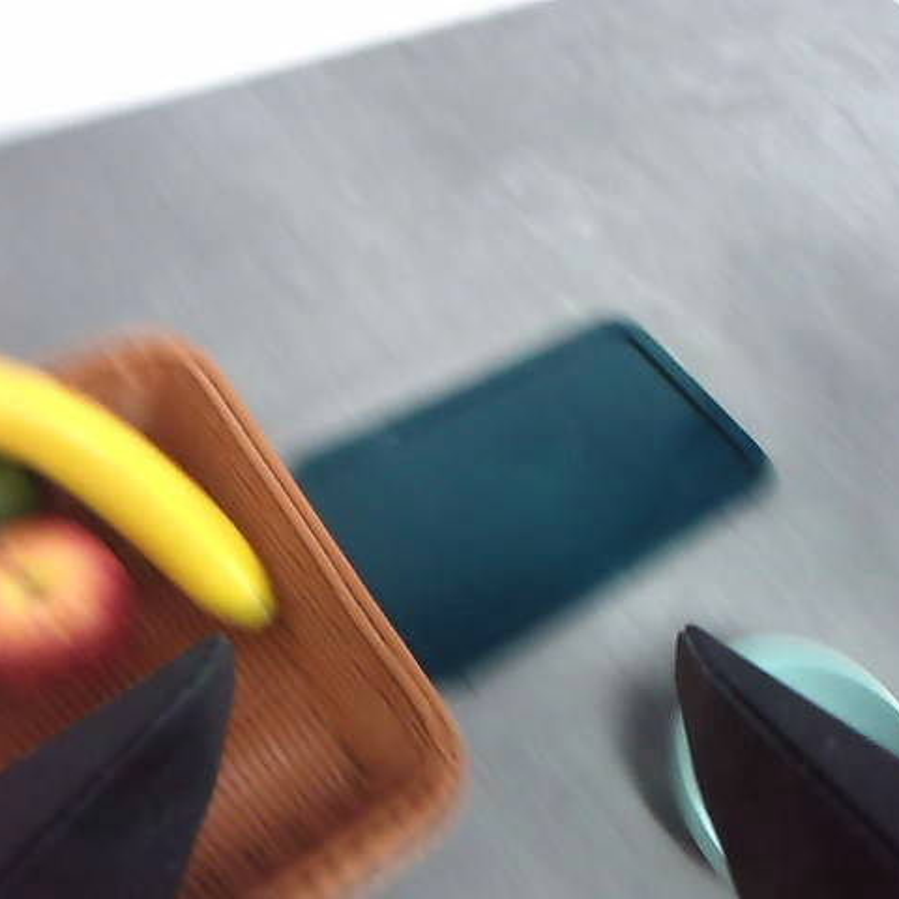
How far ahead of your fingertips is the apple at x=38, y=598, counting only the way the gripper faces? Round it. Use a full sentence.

Along the tool axis, the apple at x=38, y=598 sits beyond the tool tip by 20 centimetres.

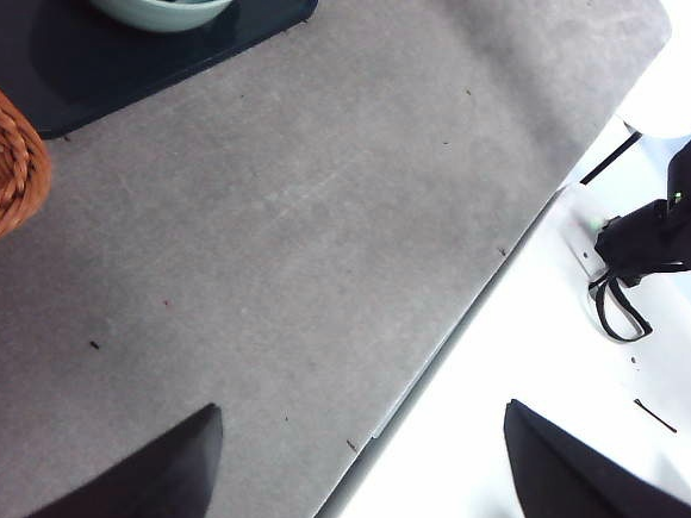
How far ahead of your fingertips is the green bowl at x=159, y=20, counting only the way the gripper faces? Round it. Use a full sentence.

Along the tool axis, the green bowl at x=159, y=20 sits beyond the tool tip by 27 centimetres.

